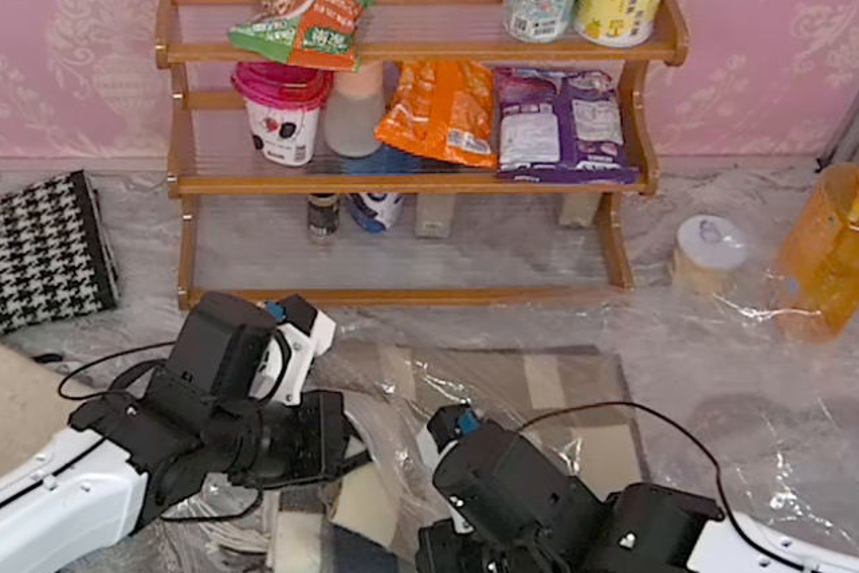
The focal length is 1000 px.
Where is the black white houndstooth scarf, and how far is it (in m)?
(30, 256), 1.086 m
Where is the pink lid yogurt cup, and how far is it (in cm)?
(281, 101), 94.1 cm
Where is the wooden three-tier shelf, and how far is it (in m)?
(281, 90), 0.952 m
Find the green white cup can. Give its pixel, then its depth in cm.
(542, 8), 90.0 cm
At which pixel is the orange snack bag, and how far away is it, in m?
(439, 109), 1.022 m
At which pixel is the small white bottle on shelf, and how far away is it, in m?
(355, 101), 0.980 m
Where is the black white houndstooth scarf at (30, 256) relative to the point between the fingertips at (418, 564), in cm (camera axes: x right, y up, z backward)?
-39.3, 25.1, -27.4
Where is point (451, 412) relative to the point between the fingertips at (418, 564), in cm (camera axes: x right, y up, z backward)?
1.9, 13.3, 6.3
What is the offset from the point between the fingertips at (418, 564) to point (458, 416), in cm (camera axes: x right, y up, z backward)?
2.3, 13.1, 6.7
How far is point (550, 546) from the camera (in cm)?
60.5
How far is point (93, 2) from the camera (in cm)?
108.1
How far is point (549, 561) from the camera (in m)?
0.60
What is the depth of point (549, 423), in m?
0.92
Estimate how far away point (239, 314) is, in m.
0.69
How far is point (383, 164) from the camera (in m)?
1.07
